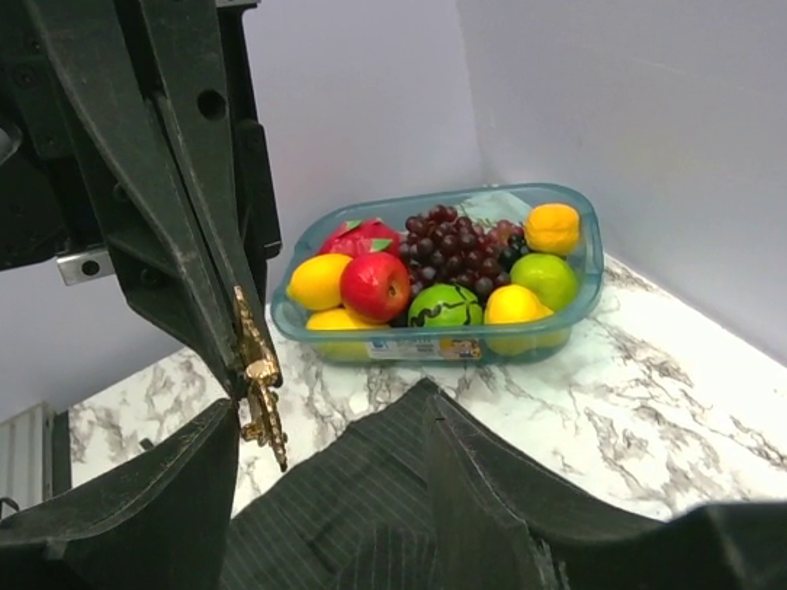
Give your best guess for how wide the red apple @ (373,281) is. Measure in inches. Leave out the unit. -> 3.1
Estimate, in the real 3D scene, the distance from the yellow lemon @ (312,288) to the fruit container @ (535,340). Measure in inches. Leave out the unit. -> 10.1
